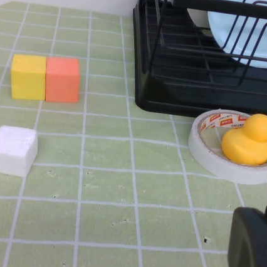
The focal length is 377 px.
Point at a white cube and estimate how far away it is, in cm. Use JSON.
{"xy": [12, 150], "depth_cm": 33.4}
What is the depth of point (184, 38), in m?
0.568
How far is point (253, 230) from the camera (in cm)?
9.5
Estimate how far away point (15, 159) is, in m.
0.334
